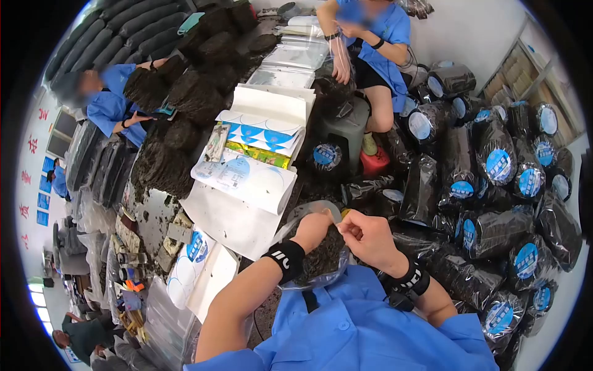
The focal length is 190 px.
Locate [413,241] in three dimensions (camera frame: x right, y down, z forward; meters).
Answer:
(0.599, 0.249, 0.901)

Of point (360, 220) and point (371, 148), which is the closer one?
point (360, 220)

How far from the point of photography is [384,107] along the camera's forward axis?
804 mm

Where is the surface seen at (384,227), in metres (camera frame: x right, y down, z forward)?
(0.127, 0.049, 0.285)

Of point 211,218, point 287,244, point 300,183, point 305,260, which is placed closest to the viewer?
point 287,244

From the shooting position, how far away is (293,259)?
1.171 feet

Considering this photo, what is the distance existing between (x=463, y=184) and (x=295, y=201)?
1130mm

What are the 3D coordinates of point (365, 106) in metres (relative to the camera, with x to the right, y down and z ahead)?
(0.368, -0.545, 1.021)

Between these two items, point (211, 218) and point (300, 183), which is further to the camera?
point (300, 183)

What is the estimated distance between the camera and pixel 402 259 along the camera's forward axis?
29.1 centimetres

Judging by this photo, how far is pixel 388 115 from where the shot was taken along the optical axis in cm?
80.2

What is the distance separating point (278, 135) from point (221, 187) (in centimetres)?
30.4

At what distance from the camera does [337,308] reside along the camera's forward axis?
31.6cm

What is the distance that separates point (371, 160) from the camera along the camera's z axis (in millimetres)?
1256

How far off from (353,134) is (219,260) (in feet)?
3.124

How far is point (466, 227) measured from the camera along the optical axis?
0.601m

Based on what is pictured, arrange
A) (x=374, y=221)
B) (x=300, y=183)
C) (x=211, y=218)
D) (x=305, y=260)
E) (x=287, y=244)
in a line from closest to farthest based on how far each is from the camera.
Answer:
(x=374, y=221) < (x=287, y=244) < (x=305, y=260) < (x=211, y=218) < (x=300, y=183)

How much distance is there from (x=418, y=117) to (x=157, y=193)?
152.4cm

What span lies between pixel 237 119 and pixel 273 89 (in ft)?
0.792

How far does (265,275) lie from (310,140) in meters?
1.111

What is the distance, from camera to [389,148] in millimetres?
1121

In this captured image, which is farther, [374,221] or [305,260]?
[305,260]

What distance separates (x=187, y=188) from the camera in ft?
2.588
